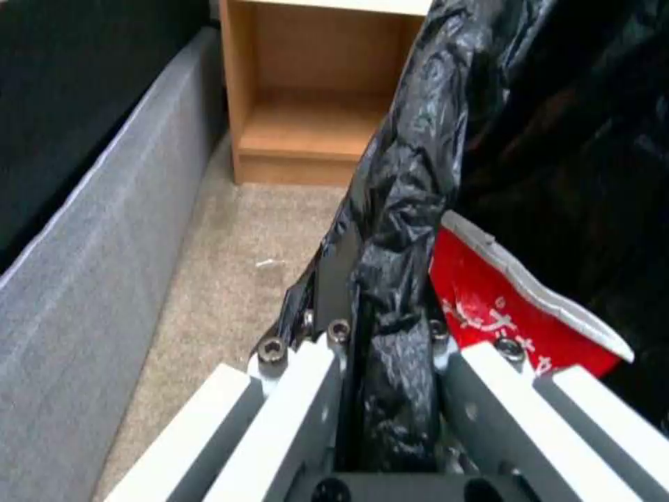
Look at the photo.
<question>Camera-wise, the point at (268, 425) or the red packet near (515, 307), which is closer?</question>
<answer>The point at (268, 425).</answer>
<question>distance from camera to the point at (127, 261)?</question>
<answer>39.5 cm.</answer>
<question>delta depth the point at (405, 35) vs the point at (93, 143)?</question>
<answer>44.1 cm.</answer>
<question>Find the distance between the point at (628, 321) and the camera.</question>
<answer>20.9 cm.</answer>
